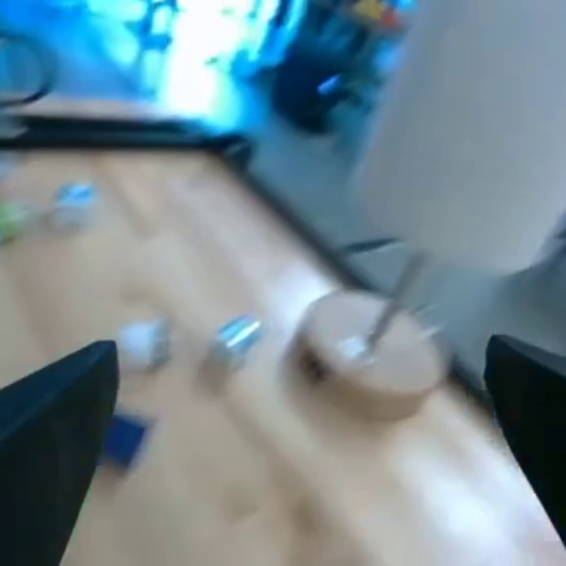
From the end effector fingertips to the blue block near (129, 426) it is 0.277 m.
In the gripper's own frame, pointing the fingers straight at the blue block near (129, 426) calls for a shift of 0.104 m left and 0.163 m down.
